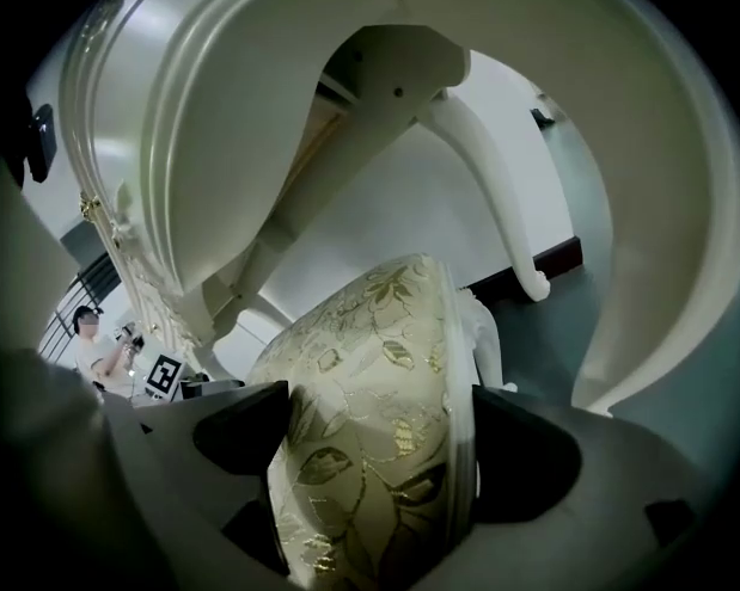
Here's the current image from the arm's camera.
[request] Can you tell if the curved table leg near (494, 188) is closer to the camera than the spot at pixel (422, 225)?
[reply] yep
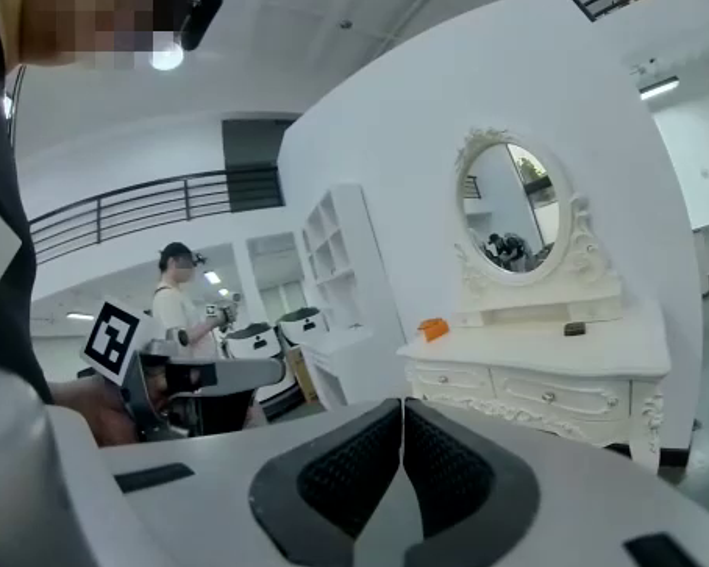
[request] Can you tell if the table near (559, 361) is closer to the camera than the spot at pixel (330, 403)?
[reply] yep
